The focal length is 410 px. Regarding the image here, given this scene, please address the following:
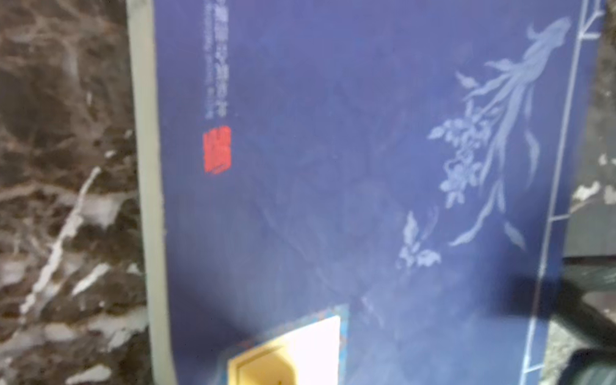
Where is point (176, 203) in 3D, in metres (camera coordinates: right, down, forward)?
(-0.024, 0.002, 0.071)

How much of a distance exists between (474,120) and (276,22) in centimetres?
6.1

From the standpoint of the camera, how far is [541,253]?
14.5 centimetres

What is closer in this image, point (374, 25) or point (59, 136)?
point (59, 136)

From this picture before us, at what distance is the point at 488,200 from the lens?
0.406 feet

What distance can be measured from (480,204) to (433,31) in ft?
0.15

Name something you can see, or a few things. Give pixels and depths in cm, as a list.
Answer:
- book [347,109]: 9.0 cm

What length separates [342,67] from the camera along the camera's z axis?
8.7cm

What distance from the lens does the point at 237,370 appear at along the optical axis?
0.281ft

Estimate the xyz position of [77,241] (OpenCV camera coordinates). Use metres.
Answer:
(-0.046, 0.009, 0.075)

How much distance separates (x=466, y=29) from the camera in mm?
105

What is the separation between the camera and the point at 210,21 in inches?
2.66

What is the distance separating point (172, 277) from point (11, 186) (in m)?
0.03

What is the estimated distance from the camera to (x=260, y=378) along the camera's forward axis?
0.09 meters

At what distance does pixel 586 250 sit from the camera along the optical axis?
0.593 ft

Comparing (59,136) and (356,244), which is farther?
(356,244)

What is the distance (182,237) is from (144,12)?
0.04m

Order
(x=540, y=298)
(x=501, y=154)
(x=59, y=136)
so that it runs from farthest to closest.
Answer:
1. (x=540, y=298)
2. (x=501, y=154)
3. (x=59, y=136)
